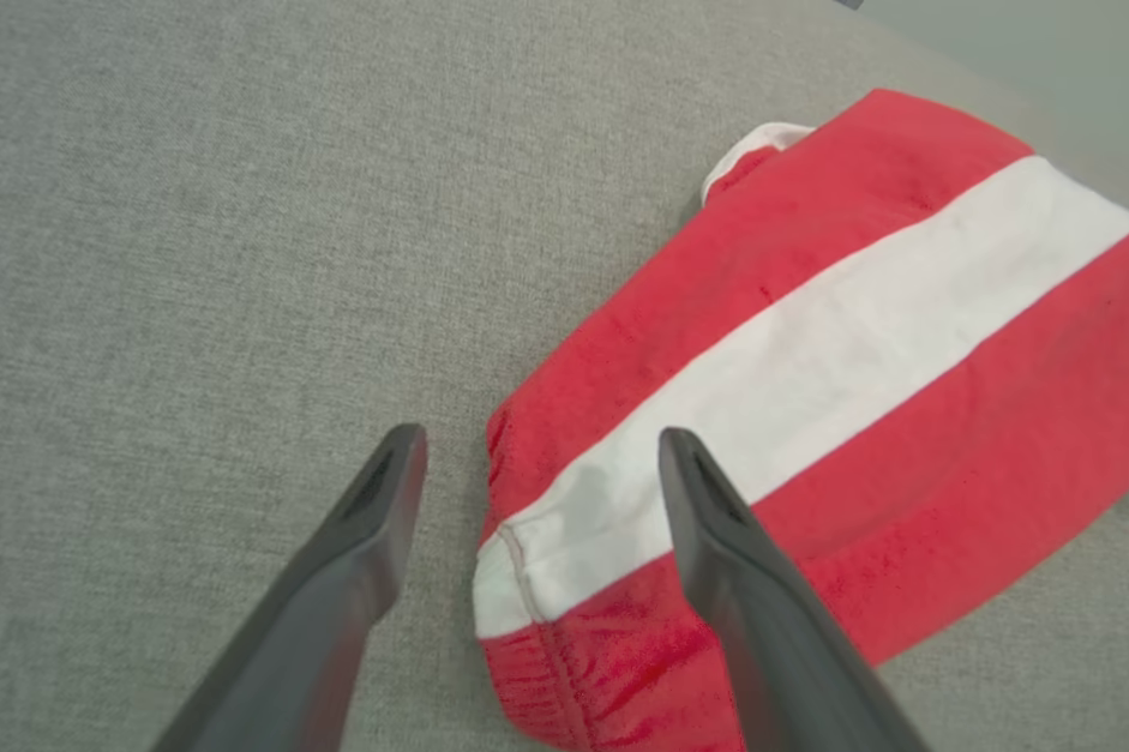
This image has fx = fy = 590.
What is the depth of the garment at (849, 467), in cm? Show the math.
Physical size ≈ 12.5 cm
Edge pixels: (664, 247), (969, 609)
Apparent size = √((969 − 664)² + (609 − 247)²) = 473 px
Distance = focal length × physical size ÷ apparent size = 590 × 12.5 ÷ 473 = 15.6 cm
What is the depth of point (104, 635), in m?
0.114
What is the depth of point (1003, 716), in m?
0.173
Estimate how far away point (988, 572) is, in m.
0.152
